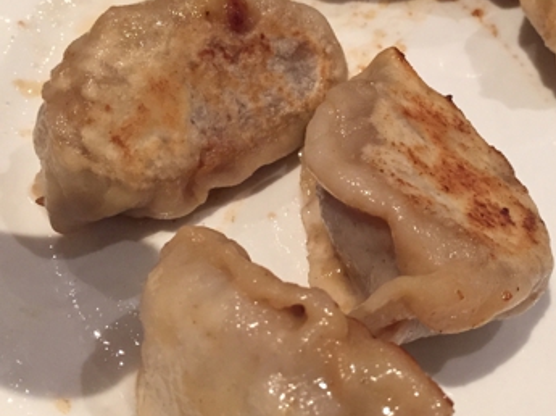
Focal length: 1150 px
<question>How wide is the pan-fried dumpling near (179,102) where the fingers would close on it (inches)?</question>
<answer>It's about 1.8 inches across.</answer>
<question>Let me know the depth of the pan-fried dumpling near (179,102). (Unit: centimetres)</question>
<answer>I'd say 25.9 centimetres.</answer>
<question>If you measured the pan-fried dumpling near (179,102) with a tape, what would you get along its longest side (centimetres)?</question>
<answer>Roughly 7.3 centimetres at its longest.</answer>
